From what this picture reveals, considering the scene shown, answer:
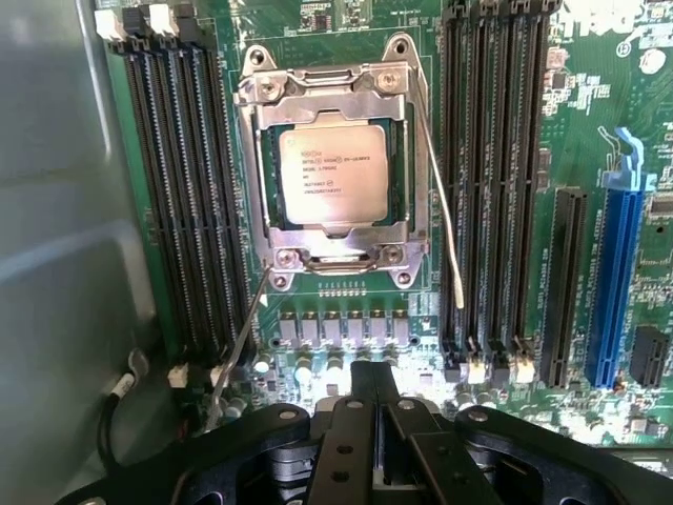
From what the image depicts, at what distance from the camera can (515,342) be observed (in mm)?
183

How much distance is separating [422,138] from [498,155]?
0.031m

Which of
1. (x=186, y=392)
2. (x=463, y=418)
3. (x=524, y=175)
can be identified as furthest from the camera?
(x=186, y=392)

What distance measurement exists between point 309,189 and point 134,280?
94mm

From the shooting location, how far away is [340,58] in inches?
6.29

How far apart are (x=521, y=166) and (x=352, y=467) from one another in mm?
134

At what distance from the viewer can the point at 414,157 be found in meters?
0.166

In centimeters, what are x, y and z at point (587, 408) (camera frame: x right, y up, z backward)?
(12.1, -7.3, -19.8)

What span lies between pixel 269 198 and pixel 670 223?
0.548ft

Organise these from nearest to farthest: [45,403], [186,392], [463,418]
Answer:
1. [463,418]
2. [45,403]
3. [186,392]

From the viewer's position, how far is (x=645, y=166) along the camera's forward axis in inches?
6.41

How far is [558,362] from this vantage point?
182 millimetres

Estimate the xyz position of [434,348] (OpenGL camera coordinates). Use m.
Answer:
(0.046, -0.043, -0.194)

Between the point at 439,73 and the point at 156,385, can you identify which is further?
the point at 156,385

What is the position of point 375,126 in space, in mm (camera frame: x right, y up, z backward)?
(15, 50, -159)

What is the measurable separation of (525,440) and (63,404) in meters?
0.152

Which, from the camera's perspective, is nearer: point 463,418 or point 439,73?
point 463,418

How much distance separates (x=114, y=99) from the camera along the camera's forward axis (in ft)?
0.555

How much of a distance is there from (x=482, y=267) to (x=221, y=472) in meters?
0.134

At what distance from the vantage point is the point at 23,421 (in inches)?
5.17

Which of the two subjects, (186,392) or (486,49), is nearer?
(486,49)

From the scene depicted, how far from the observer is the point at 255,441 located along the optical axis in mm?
92

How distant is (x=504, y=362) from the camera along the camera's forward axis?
17.7cm
